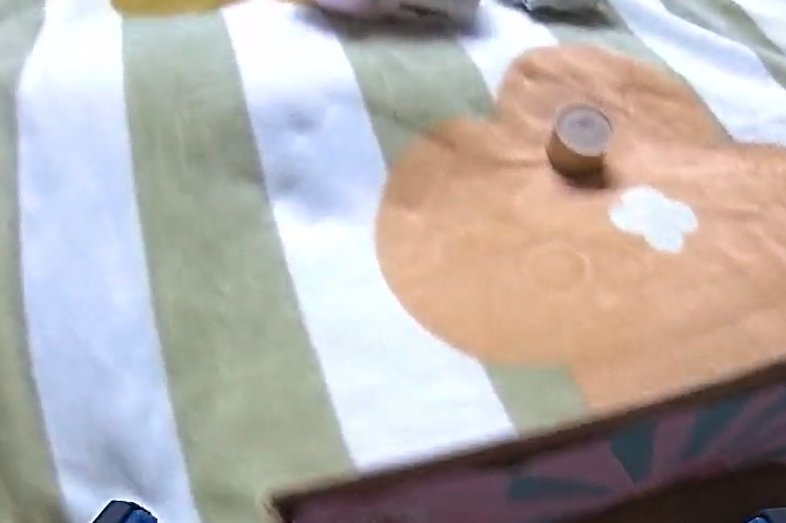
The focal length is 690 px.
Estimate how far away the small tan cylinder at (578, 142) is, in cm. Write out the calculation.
Real span ≈ 4.4 cm
Endpoints: (573, 180), (584, 104)
Span in the image = sqrt((584 - 573)^2 + (180 - 104)^2) = 77 px
Distance from the camera = focal length * real span / span in the image = 690 * 4.4 / 77 = 39.4 cm
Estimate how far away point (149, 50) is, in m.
0.38
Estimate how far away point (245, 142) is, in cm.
36.2
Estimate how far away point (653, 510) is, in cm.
26.7
